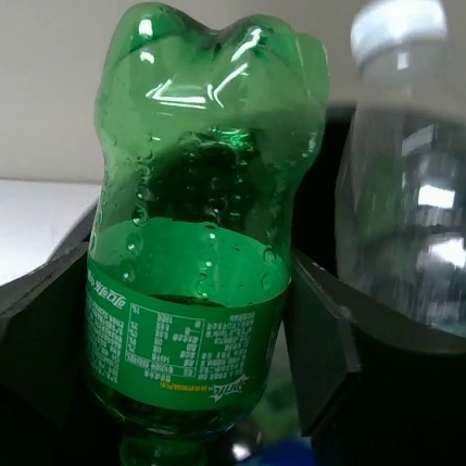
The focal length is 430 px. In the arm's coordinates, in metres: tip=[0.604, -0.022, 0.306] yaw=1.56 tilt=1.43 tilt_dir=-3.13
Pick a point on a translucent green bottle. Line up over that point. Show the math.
Translucent green bottle: at (193, 227)
Going straight down, the gripper lands at: (186, 259)
Gap right in the picture ≈ 0.011 m
Gap up in the picture ≈ -0.012 m (measured in the arm's xy plane; from this camera angle, the point appears above the landing spot)
Picture right, in the arm's axes = (cos(yaw), sin(yaw)) = (cos(1.56), sin(1.56)) = (0.011, 1.000)
Picture up, in the arm's axes = (-sin(yaw), cos(yaw)) = (-1.000, 0.011)
Move = gap right × picture right + gap up × picture up = 0.011 × (0.011, 1.000) + (-0.012) × (-1.000, 0.011) = (0.012, 0.011) m
New position = tip + move = (0.604, -0.022) + (0.012, 0.011) = (0.616, -0.011) m
Length of the move = √(0.012² + 0.011²) = 0.016 m
Already lined up (within 0.02 m)? 0.016 < 0.02, so yes
